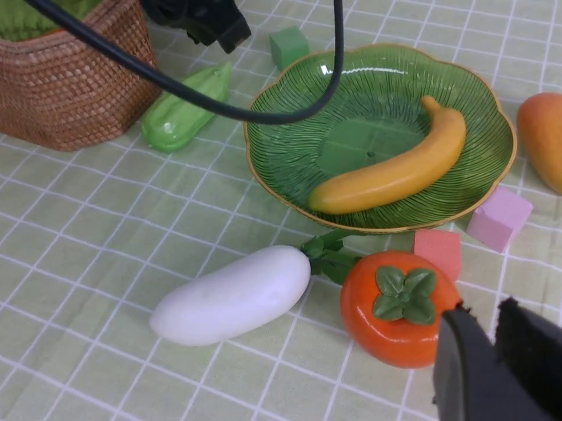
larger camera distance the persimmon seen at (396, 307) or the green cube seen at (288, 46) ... green cube
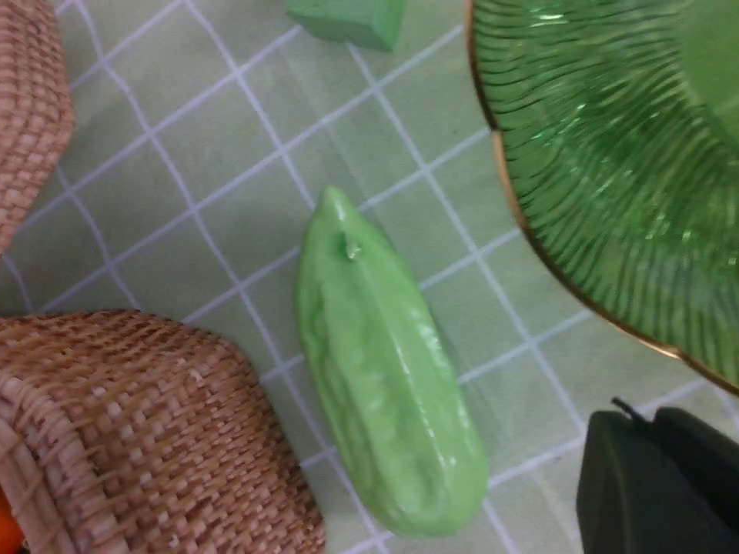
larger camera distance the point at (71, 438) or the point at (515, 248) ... point at (515, 248)
